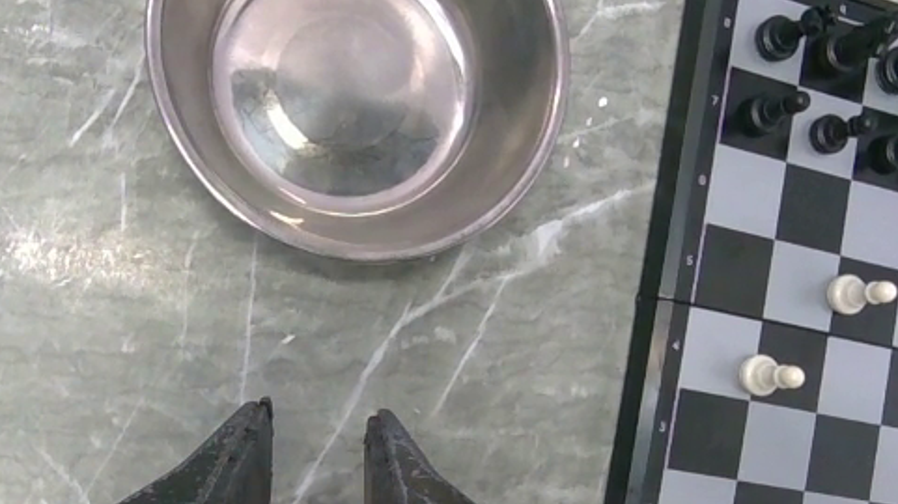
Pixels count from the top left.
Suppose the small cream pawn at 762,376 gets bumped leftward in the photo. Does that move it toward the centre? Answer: yes
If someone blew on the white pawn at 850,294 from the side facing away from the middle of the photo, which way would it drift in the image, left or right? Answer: left
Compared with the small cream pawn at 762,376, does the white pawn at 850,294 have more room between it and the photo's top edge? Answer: no
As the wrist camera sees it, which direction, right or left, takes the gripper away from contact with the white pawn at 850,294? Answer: left
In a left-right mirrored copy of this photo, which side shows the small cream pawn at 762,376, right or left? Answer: left
